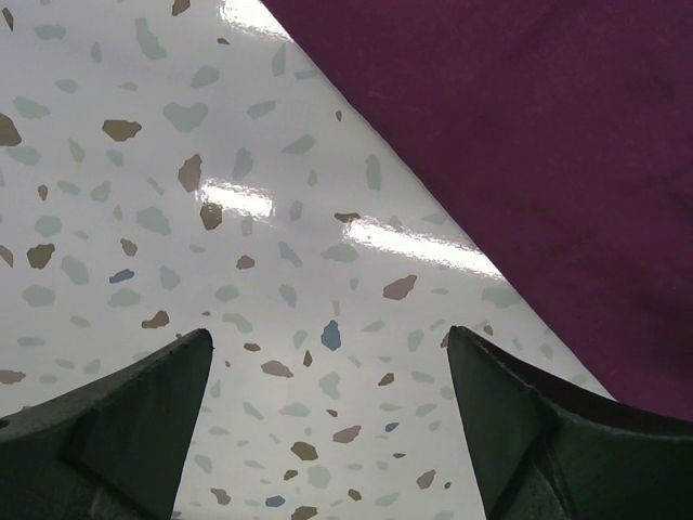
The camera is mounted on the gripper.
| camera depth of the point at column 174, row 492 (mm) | 115 |
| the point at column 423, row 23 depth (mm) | 196 |
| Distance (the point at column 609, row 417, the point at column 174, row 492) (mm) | 109 |
